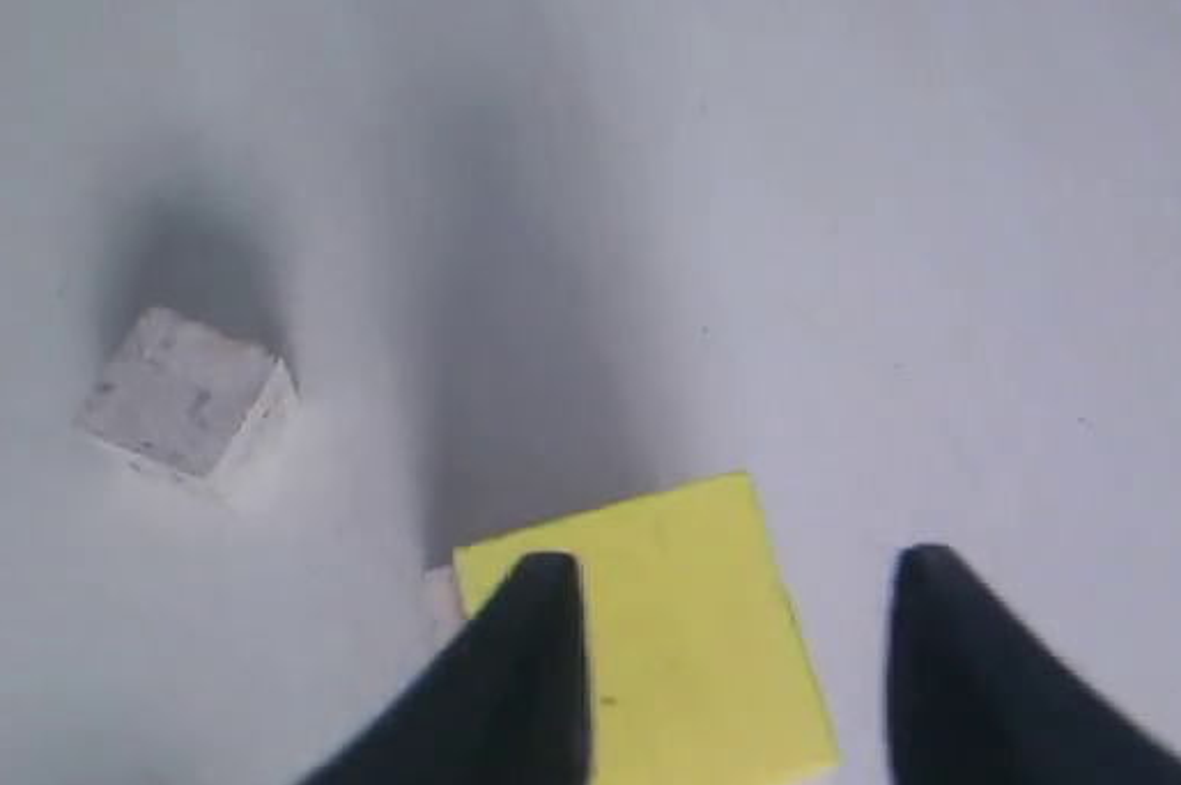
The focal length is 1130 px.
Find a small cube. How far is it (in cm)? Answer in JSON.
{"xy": [189, 402], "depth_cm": 31.6}
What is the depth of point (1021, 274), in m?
0.434
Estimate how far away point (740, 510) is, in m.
0.233
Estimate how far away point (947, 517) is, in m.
0.390
